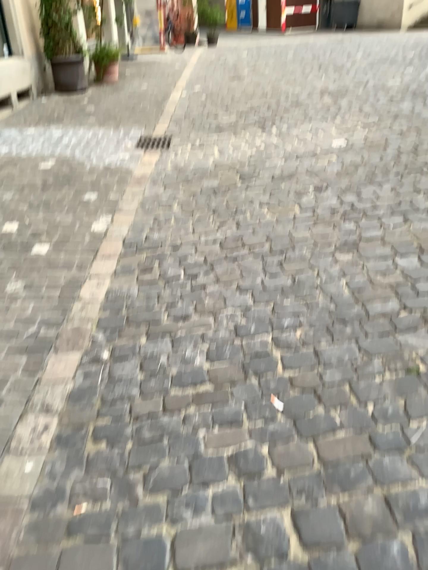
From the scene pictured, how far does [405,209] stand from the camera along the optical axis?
3.24 m

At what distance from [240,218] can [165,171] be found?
1.30 metres

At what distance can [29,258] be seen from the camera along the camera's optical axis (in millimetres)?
2990

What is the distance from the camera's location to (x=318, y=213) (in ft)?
10.9

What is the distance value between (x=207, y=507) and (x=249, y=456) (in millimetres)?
238

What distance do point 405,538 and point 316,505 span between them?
26cm

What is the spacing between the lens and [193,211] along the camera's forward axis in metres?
3.56

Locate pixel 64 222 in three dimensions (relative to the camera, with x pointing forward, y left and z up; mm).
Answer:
(3439, 1089, 440)

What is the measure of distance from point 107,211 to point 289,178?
4.99ft

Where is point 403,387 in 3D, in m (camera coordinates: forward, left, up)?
(1.87, -0.74, -0.41)

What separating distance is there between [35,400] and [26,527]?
22.4 inches

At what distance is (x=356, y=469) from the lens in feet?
5.21

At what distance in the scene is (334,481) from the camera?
5.12 feet

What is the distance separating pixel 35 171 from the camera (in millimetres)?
4383

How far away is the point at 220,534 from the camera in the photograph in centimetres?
144

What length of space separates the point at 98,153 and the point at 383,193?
2.86 meters

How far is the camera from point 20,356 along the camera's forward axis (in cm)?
221

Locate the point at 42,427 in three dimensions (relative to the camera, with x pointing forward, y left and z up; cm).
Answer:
(187, 68, -57)
